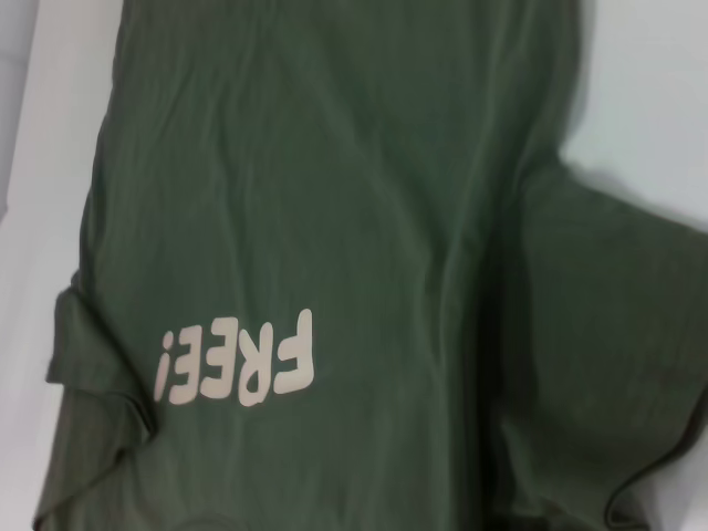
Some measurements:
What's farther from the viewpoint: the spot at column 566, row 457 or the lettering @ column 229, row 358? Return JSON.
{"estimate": "lettering @ column 229, row 358"}

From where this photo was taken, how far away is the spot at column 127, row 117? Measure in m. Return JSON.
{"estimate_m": 0.64}

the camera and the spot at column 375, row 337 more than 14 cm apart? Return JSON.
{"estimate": true}

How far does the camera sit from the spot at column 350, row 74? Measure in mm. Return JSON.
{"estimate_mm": 411}

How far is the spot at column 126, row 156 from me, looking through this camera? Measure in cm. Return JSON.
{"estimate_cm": 62}

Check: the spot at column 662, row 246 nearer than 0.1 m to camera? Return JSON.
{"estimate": false}

